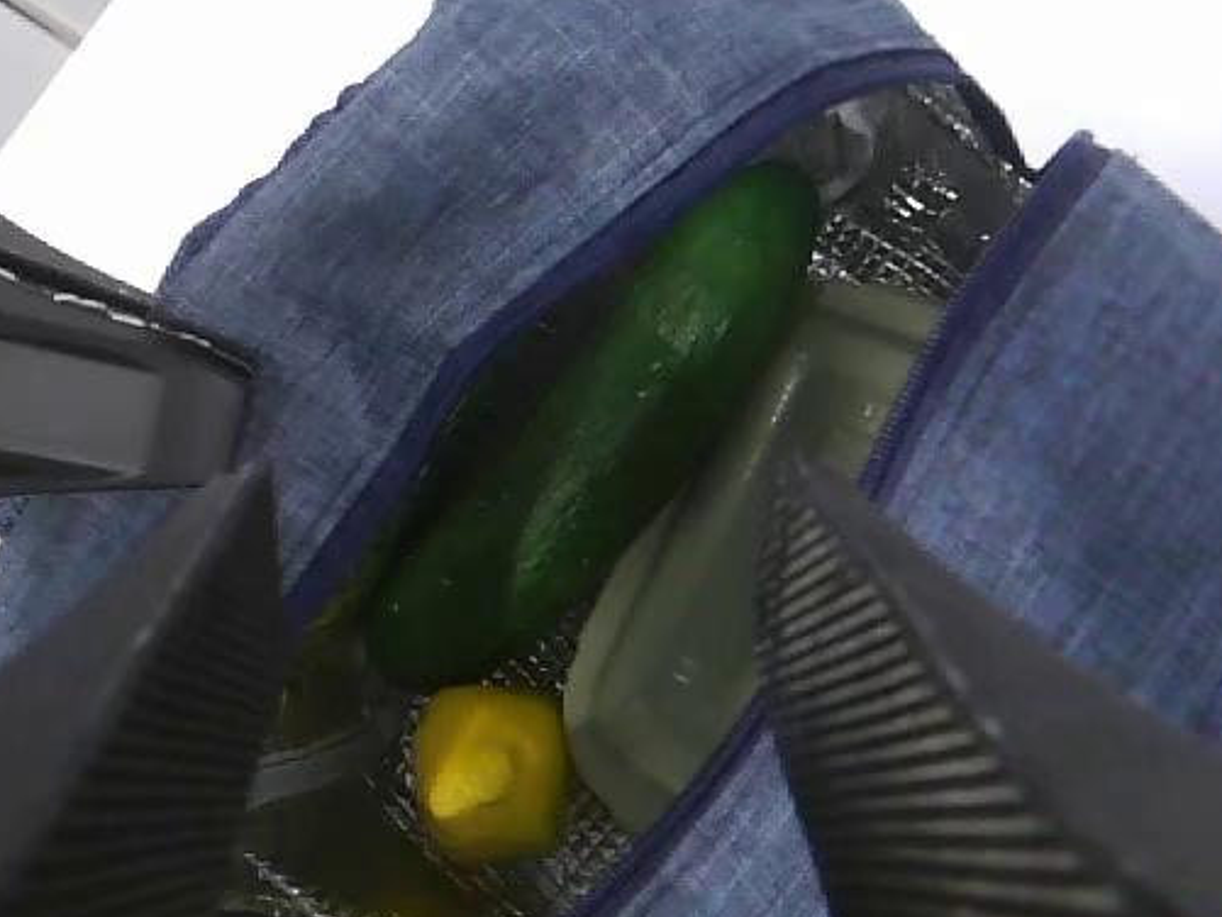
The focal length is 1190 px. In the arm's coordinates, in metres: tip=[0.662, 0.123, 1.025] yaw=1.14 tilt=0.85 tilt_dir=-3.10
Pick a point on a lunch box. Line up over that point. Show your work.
Lunch box: pixel (713, 576)
Where the gripper would land: (897, 628)
Offset right in the picture ≈ -0.014 m
Offset up in the picture ≈ 0.006 m
Picture right, in the arm's axes = (cos(yaw), sin(yaw)) = (cos(1.14), sin(1.14)) = (0.418, 0.909)
Picture up, in the arm's axes = (-sin(yaw), cos(yaw)) = (-0.909, 0.418)
Move = offset right * picture right + offset up * picture up = -0.014 * (0.418, 0.909) + 0.006 * (-0.909, 0.418) = (-0.011, -0.010) m
Goal = tip + move = (0.662, 0.123) + (-0.011, -0.010) = (0.651, 0.113) m
Length of the move = sqrt((-0.011)^2 + (-0.010)^2) = 0.015 m
Already lined up (within 0.02 m)? 0.015 < 0.02, so yes
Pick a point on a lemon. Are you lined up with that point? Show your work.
Lemon: pixel (474, 764)
Where the gripper would land: (897, 628)
Offset right in the picture ≈ -0.065 m
Offset up in the picture ≈ -0.028 m
Picture right, in the arm's axes = (cos(yaw), sin(yaw)) = (cos(1.14), sin(1.14)) = (0.418, 0.909)
Picture up, in the arm's axes = (-sin(yaw), cos(yaw)) = (-0.909, 0.418)
Move = offset right * picture right + offset up * picture up = -0.065 * (0.418, 0.909) + (-0.028) * (-0.909, 0.418) = (-0.002, -0.071) m
Goal = tip + move = (0.662, 0.123) + (-0.002, -0.071) = (0.660, 0.052) m
Length of the move = sqrt((-0.002)^2 + (-0.071)^2) = 0.071 m
Lined up (within 0.02 m)? 0.071 >= 0.02, so no
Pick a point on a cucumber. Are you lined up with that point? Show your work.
Cucumber: pixel (591, 430)
Where the gripper would land: (897, 628)
Offset right in the picture ≈ -0.029 m
Offset up in the picture ≈ 0.031 m
Picture right, in the arm's axes = (cos(yaw), sin(yaw)) = (cos(1.14), sin(1.14)) = (0.418, 0.909)
Picture up, in the arm's axes = (-sin(yaw), cos(yaw)) = (-0.909, 0.418)
Move = offset right * picture right + offset up * picture up = -0.029 * (0.418, 0.909) + 0.031 * (-0.909, 0.418) = (-0.040, -0.013) m
Goal = tip + move = (0.662, 0.123) + (-0.040, -0.013) = (0.622, 0.110) m
Length of the move = sqrt((-0.040)^2 + (-0.013)^2) = 0.042 m
Lined up (within 0.02 m)? 0.042 >= 0.02, so no
